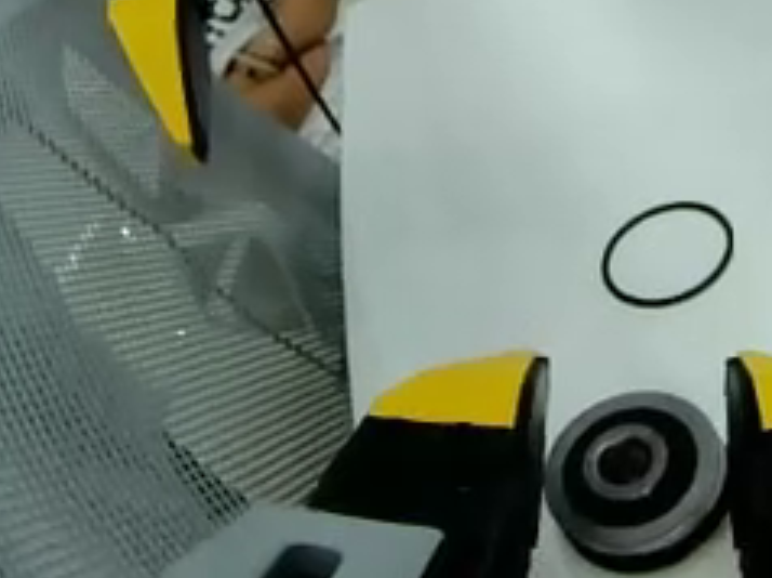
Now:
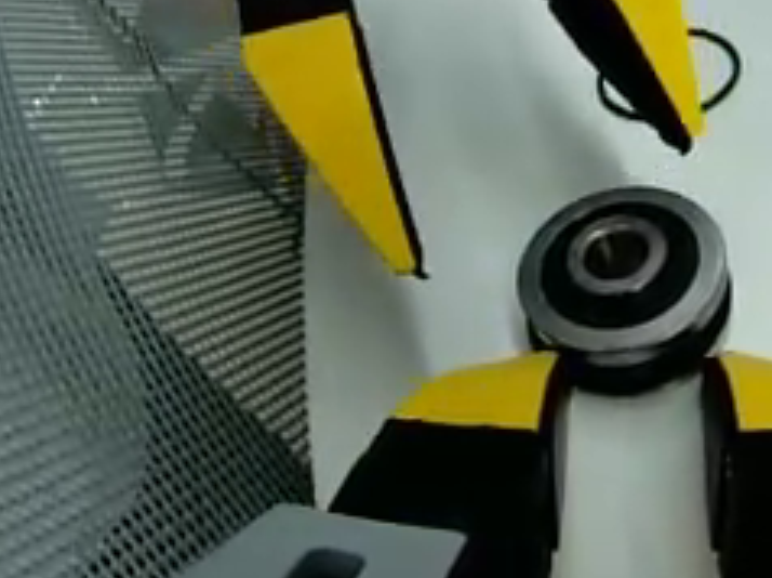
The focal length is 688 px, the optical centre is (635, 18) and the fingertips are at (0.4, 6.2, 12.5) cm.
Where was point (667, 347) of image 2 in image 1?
[675, 537]
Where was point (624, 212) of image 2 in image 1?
[629, 419]
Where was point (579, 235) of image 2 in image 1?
[591, 444]
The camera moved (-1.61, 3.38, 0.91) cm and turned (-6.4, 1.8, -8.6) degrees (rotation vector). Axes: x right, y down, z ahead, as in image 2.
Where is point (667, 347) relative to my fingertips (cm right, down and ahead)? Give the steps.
Match in image 1: (675, 537)
Lens distortion: too large to triangulate
Depth by eye ≈ 11.3 cm
Right of the camera ≈ 0.6 cm
Down from the camera ≈ 5.9 cm
Offset = (right, down, depth) - fingertips = (0.6, 5.9, 11.3) - (0.4, 6.2, 12.5) = (0.2, -0.3, -1.2) cm
Between the fingers? yes
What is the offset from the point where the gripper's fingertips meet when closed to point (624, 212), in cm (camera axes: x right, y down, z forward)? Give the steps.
Match in image 1: (629, 419)
Lens distortion: too large to triangulate
Depth by eye ≈ 13.8 cm
Right of the camera = (x - centre x) × depth / focal length = (624 - 635) × 13.8 / 688 = -0.2 cm
Down from the camera = (y - centre y) × depth / focal length = (212 - 18) × 13.8 / 688 = 3.9 cm
Offset = (right, down, depth) - fingertips = (-0.2, 3.9, 13.8) - (0.4, 6.2, 12.5) = (-0.6, -2.3, 1.3) cm
Between the fingers? no
